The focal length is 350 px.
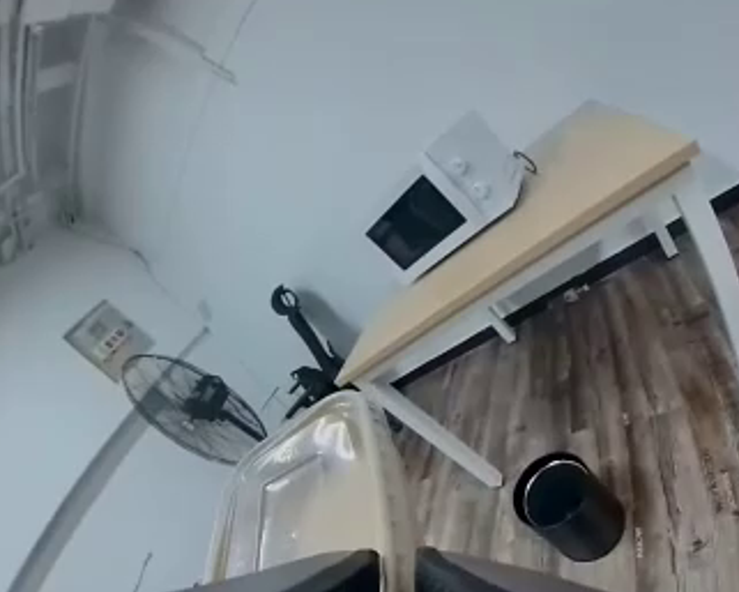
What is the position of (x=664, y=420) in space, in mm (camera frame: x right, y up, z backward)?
(641, -238, -566)

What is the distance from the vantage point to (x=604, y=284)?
1.05 metres

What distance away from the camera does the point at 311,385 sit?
1741 millimetres

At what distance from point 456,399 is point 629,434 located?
75.6cm

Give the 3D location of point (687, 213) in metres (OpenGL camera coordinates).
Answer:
(0.359, 0.117, -0.316)

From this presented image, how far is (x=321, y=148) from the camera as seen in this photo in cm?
122.2

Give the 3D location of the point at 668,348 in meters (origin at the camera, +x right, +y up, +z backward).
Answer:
(0.737, -0.094, -0.678)

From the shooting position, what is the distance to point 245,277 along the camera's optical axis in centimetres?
175.2

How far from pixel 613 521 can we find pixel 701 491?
7.05 inches

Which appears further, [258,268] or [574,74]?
[258,268]

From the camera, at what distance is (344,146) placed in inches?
46.66

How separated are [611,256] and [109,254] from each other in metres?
2.69

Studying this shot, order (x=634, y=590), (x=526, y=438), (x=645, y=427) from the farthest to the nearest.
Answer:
1. (x=526, y=438)
2. (x=645, y=427)
3. (x=634, y=590)

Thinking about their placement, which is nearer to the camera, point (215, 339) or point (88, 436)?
point (88, 436)

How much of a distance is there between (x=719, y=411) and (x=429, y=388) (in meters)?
1.21

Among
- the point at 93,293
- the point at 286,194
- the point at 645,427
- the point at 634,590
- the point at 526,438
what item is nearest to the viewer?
the point at 634,590

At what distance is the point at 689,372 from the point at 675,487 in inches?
11.03

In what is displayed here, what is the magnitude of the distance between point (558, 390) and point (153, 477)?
2.11 meters

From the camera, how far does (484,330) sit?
4.706 ft

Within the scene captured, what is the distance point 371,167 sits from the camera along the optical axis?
1.19 metres

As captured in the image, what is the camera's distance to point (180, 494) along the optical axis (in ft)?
5.52

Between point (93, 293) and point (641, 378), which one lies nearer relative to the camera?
point (641, 378)

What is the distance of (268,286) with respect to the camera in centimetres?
172.9
